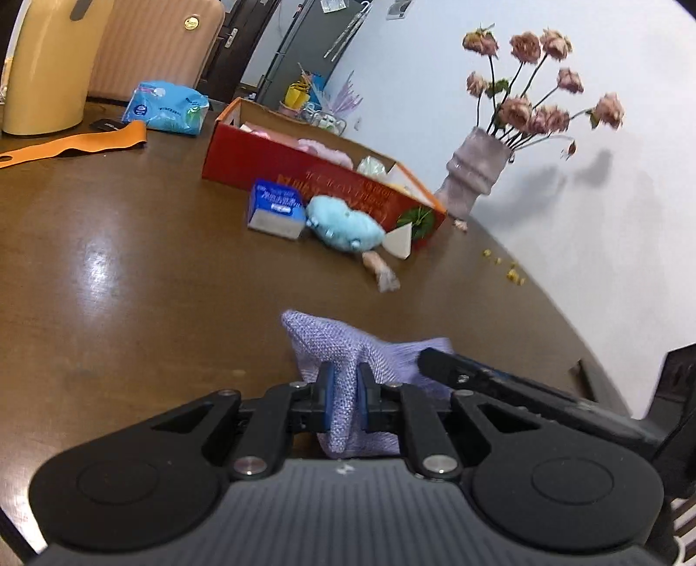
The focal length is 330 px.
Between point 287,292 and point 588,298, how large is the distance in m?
0.728

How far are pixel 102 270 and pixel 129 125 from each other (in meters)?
0.292

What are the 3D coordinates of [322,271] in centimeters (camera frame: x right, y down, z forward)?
(-2.3, -1.8, 30.2)

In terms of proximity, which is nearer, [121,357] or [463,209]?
[121,357]

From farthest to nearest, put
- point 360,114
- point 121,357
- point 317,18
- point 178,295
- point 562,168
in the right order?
point 317,18, point 360,114, point 562,168, point 178,295, point 121,357

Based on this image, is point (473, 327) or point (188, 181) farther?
point (473, 327)

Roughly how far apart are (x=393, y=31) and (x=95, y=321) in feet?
7.957

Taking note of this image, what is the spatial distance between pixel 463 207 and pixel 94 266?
2.598ft

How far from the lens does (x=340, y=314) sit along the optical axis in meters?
0.266

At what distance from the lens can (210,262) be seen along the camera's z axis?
0.777 ft

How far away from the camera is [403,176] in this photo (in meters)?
0.559

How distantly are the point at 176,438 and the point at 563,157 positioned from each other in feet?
3.268

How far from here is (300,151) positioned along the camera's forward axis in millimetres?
336

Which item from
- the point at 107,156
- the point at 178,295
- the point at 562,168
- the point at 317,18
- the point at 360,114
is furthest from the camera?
the point at 317,18

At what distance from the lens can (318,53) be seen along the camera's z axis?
2.389m

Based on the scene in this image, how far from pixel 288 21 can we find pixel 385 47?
2.649 meters

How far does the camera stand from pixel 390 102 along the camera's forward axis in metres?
1.593

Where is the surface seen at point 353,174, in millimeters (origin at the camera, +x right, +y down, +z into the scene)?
(7, -136, 367)

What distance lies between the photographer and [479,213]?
3.185ft

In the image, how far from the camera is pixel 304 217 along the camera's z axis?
313mm

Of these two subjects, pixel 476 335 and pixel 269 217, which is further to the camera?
pixel 476 335

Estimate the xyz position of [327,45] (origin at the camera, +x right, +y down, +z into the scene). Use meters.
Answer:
(-0.173, -2.239, 2.350)

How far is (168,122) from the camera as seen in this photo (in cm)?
38.1
